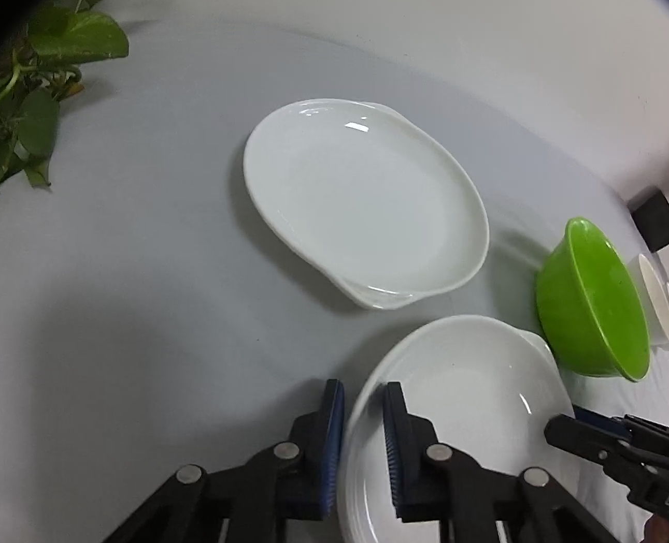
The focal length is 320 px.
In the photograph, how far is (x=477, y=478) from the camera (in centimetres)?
5.8

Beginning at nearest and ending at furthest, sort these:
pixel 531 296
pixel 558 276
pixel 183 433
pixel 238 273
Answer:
pixel 183 433 → pixel 238 273 → pixel 558 276 → pixel 531 296

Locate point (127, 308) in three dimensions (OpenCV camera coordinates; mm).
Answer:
(-84, 13, 109)

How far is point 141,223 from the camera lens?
0.421 feet

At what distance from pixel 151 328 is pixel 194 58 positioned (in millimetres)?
229

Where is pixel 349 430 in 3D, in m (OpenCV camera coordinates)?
(0.005, 0.055, 0.101)

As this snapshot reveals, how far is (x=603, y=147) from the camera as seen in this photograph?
0.39m

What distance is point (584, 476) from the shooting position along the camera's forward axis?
133 mm

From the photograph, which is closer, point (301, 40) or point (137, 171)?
point (137, 171)

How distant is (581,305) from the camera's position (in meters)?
0.14

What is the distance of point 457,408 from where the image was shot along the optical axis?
0.13 meters

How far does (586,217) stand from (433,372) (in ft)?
1.16

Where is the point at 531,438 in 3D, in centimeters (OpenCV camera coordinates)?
(10.8, 9.0, 13.4)

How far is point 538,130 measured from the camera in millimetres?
397

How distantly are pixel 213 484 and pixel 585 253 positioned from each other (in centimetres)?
27.6

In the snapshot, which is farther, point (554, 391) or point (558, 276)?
point (558, 276)

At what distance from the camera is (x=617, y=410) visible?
0.18m

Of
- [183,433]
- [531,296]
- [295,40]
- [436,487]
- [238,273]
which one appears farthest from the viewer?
[295,40]

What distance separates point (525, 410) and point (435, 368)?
6.7 cm

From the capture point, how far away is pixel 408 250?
0.17 metres

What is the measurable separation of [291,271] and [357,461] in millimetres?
84

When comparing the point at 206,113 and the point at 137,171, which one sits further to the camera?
the point at 206,113

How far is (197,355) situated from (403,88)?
298 millimetres
